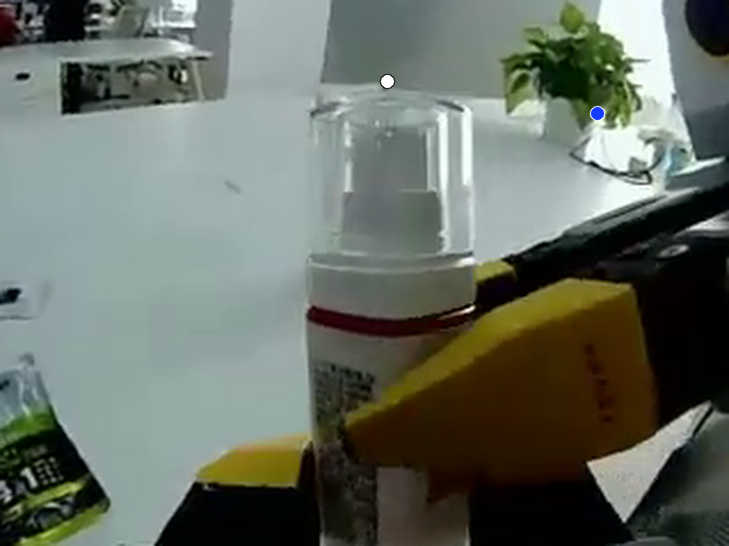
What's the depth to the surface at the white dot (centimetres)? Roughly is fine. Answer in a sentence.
Relative to the camera, the surface at the white dot sits at a depth of 332 cm.
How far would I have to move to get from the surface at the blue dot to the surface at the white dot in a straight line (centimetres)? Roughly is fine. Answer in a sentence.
From the surface at the blue dot to the surface at the white dot it is 254 cm.
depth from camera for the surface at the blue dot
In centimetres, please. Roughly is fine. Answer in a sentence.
As far as I can tell, the surface at the blue dot is 103 cm from the camera.
